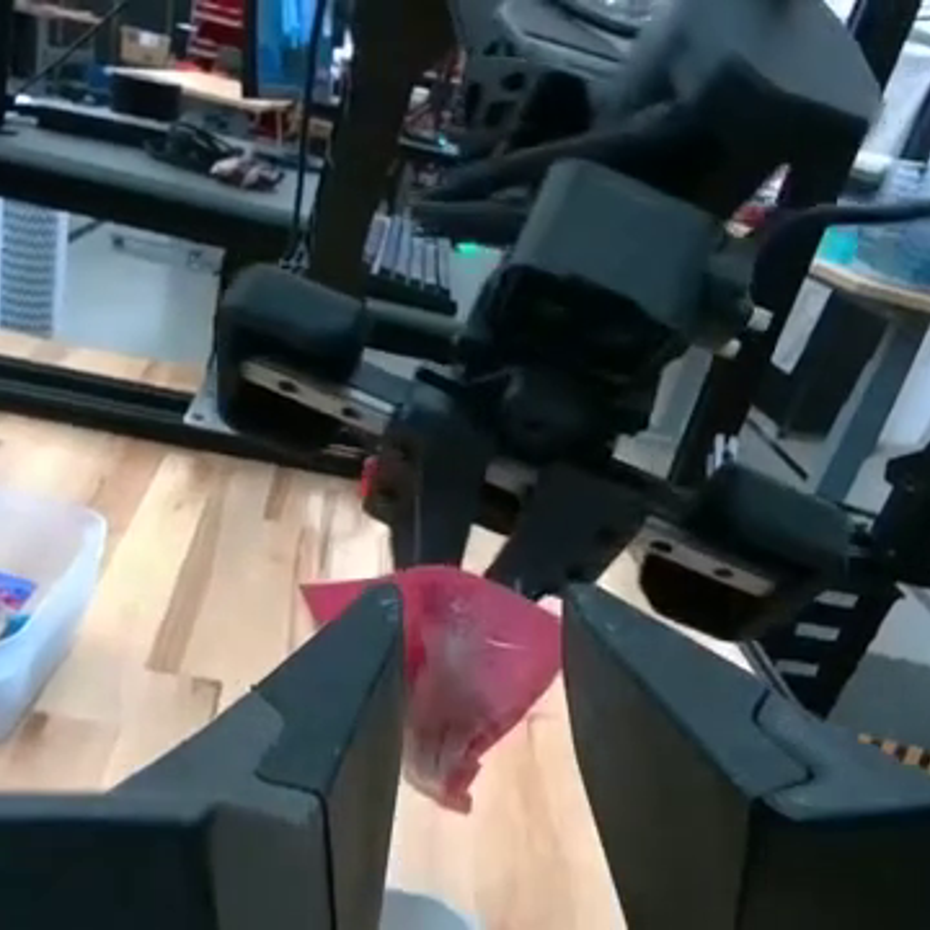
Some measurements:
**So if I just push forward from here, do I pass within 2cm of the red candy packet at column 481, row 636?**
yes

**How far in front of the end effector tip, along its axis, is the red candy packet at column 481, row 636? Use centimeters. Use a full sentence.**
Moving straight along its axis, the tool tip reaches the level of the red candy packet at column 481, row 636 after 0.9cm.

